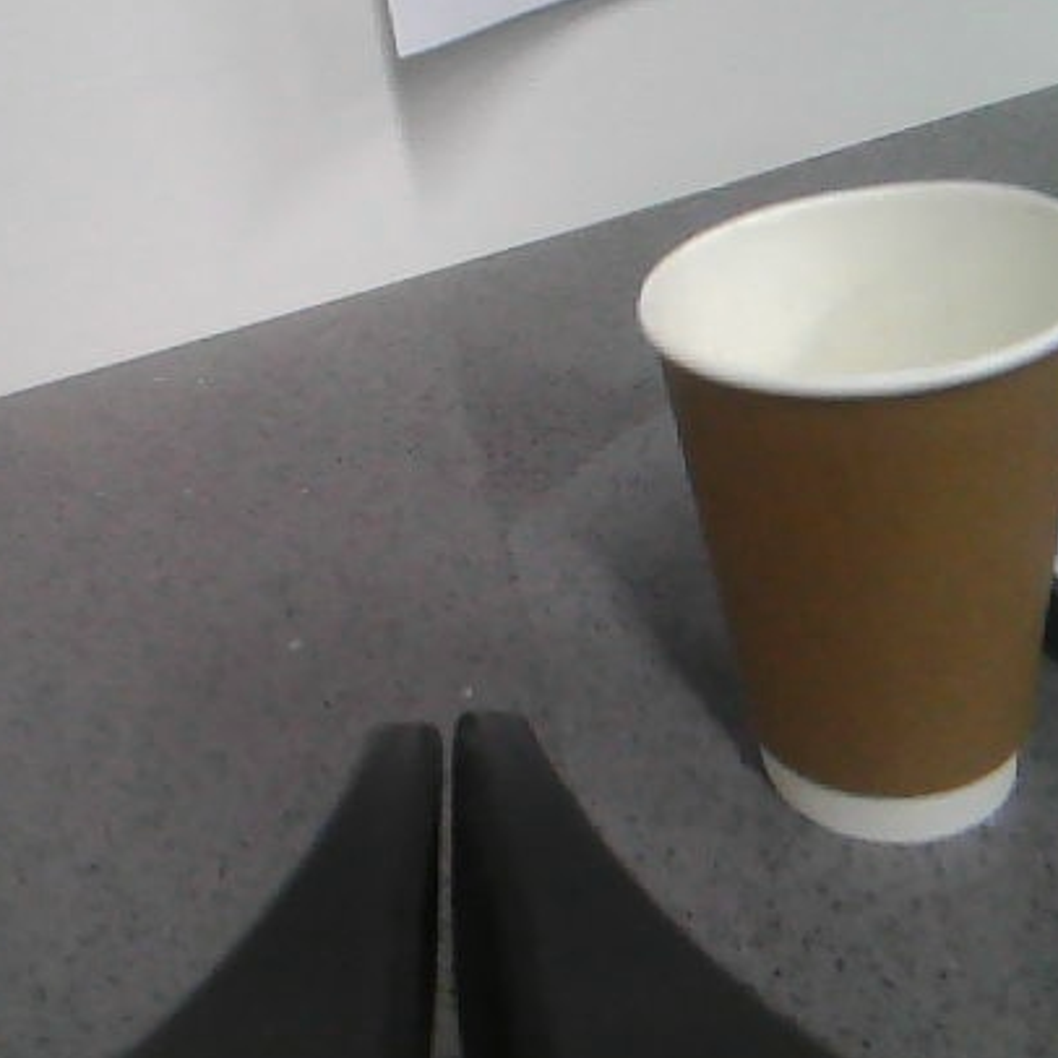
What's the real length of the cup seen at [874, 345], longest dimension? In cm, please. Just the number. 14.1
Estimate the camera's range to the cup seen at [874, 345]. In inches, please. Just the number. 11.9
